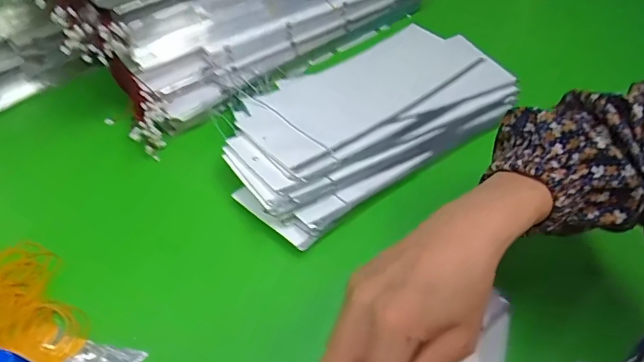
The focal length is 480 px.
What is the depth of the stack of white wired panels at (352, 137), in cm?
53.7
